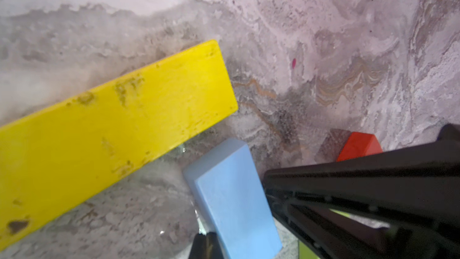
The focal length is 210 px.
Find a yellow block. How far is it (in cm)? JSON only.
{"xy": [22, 173], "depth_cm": 5.7}
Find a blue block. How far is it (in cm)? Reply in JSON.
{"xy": [221, 177], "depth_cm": 8.6}
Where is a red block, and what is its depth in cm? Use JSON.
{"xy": [362, 145], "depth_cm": 13.9}
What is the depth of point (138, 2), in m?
0.079
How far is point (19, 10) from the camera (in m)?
0.064
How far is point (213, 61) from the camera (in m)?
0.079
